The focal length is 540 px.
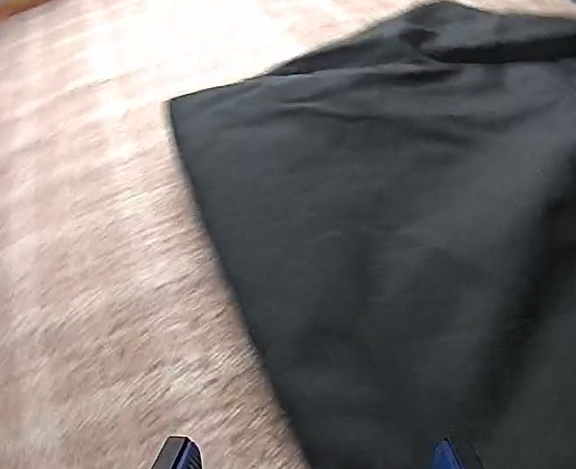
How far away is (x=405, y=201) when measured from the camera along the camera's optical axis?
0.560ft

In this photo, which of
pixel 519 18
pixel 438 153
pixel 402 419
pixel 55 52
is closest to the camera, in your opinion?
pixel 402 419

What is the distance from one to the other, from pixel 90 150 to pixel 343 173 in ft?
0.41

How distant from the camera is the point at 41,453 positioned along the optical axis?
131 mm

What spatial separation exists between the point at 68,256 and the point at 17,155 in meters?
0.09

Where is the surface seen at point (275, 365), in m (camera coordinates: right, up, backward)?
(-0.003, -0.034, -0.137)

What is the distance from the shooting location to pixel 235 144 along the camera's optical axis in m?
0.19

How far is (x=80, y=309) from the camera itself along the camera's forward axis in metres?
0.17

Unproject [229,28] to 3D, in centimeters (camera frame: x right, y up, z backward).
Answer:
(-3.7, 13.0, -31.7)

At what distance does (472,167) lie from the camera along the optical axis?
182 mm

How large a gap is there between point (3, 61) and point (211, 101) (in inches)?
9.37

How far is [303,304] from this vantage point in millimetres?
146

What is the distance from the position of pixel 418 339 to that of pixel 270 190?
0.07 m

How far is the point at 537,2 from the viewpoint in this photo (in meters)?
0.34

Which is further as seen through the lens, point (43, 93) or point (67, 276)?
point (43, 93)

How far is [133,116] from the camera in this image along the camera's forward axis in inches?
9.93

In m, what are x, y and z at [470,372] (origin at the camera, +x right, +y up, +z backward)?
(0.048, -0.036, -0.132)

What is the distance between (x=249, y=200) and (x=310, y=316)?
4.8cm

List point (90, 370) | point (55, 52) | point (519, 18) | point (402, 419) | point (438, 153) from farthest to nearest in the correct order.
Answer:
point (55, 52) > point (519, 18) > point (438, 153) > point (90, 370) > point (402, 419)

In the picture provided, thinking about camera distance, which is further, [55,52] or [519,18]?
[55,52]

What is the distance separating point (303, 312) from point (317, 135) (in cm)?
7.4

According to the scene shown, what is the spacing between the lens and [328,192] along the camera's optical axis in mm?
173
